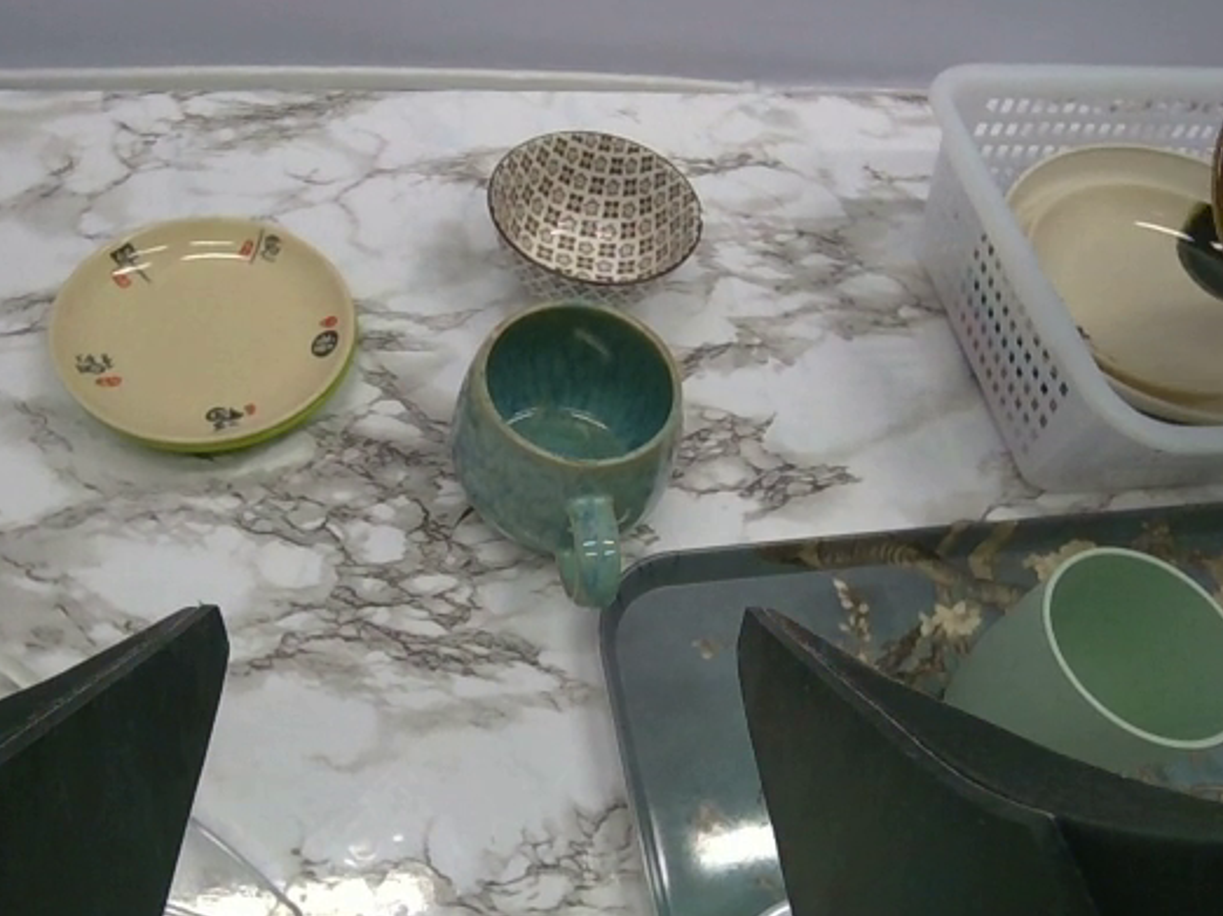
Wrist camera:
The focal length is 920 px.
Query: Am I right that the lime-rimmed cream plate at (202, 329) is wider than 9 centimetres? Answer yes or no.
Result: Yes.
Query: What is the depth value of the pale green cup at (1111, 645)? Tell me briefly.
Result: Maybe 37.9 centimetres.
Query: How far is the speckled bowl at (593, 202) from me, looking through this camera? Tell me briefly.
Result: About 54.0 centimetres.
Query: What's the camera's distance to the dark teal mug at (568, 408)? Tell me briefly.
Result: 47.9 centimetres or so.
Query: camera to the grey crumb-strewn tray at (701, 713) distance pls
Tell me briefly.
Result: About 41.5 centimetres.
